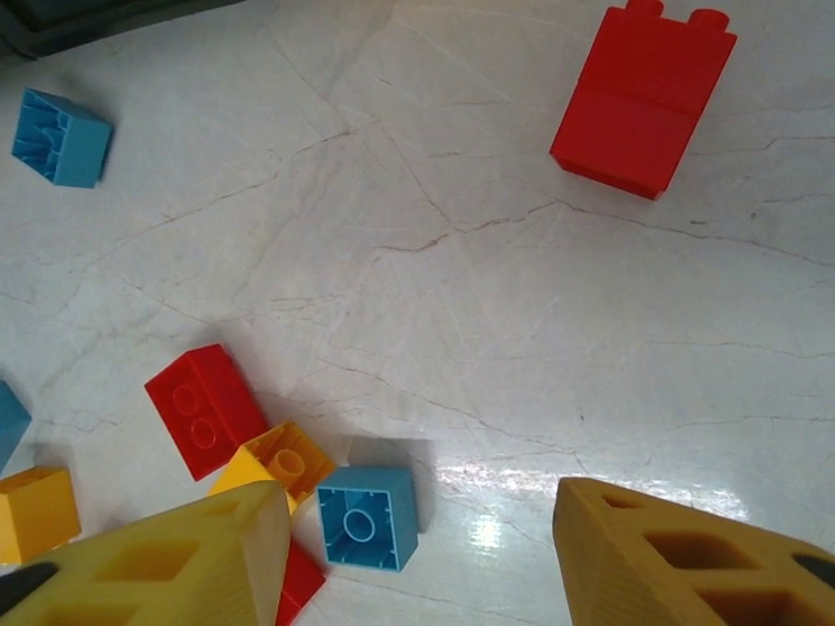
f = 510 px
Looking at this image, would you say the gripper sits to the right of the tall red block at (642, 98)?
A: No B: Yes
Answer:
A
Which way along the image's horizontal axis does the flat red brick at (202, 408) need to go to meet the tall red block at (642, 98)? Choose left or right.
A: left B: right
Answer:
B
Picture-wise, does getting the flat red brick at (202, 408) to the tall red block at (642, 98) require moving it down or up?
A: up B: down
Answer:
A
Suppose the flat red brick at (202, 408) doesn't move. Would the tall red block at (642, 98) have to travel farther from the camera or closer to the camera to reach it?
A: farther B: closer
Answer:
A
